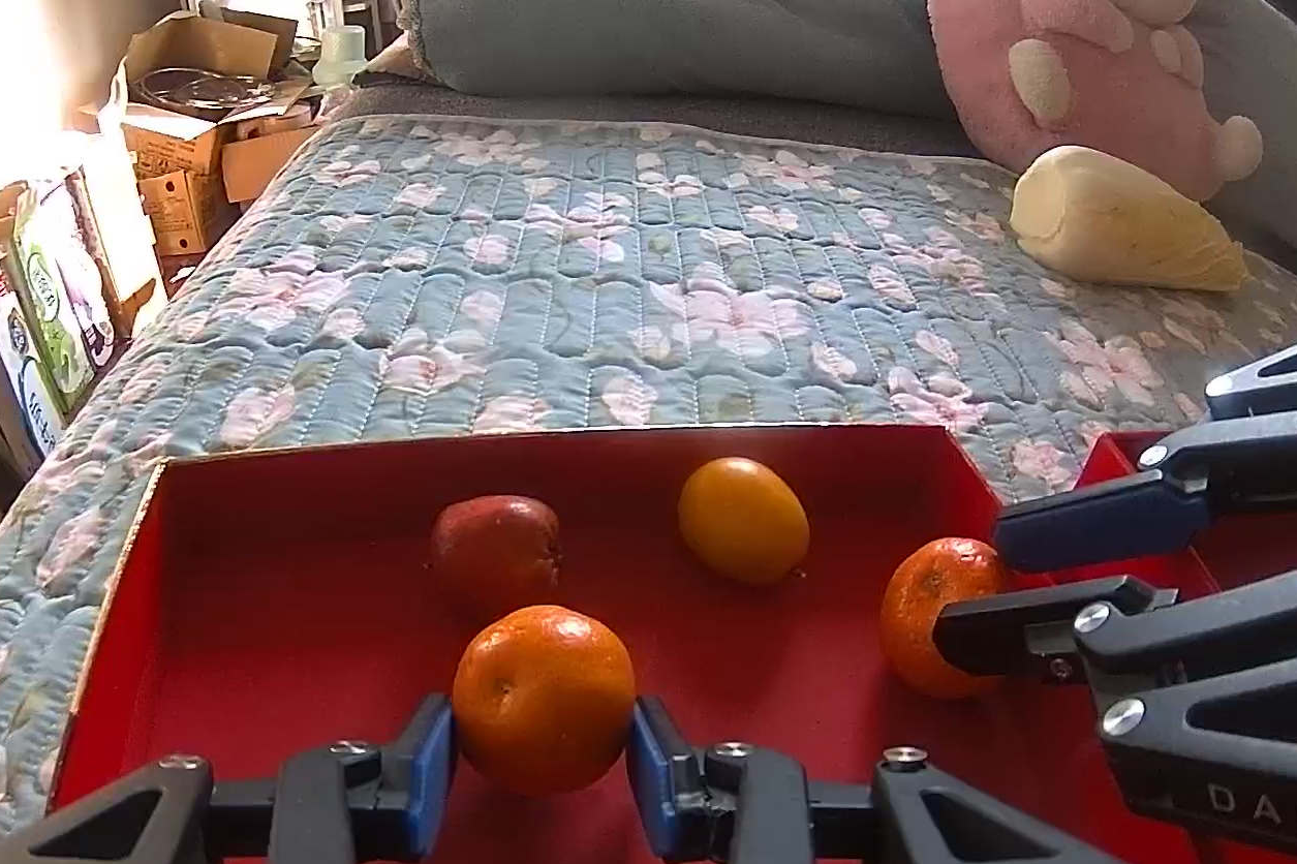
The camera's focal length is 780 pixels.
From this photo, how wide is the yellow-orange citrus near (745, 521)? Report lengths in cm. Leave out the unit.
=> 3.2
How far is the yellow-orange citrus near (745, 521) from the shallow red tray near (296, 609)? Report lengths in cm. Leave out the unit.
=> 12.3
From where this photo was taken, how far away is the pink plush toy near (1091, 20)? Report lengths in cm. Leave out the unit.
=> 37.6
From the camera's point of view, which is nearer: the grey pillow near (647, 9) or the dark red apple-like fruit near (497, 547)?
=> dark red apple-like fruit
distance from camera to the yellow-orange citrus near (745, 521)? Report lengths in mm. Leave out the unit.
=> 201
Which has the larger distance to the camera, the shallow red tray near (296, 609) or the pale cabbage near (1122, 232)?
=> pale cabbage
